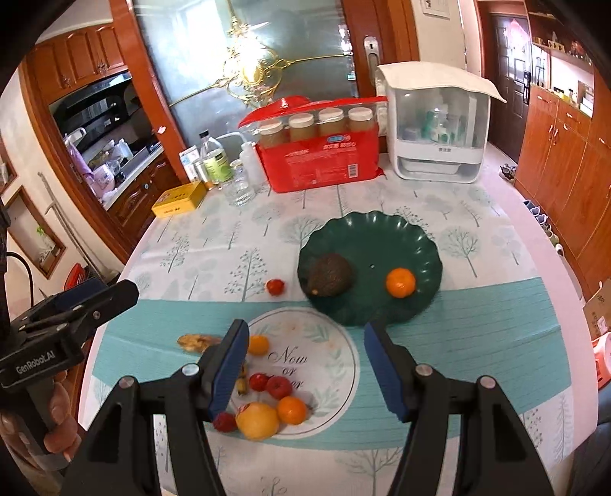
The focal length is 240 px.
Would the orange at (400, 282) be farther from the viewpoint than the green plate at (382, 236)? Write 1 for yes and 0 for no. 0
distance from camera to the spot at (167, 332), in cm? approx. 38.0 centimetres
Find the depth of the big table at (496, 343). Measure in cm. approx. 24.9 centimetres
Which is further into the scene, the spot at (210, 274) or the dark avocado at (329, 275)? the spot at (210, 274)
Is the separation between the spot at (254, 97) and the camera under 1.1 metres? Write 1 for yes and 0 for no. 1
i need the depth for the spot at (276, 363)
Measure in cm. approx. 31.4 centimetres
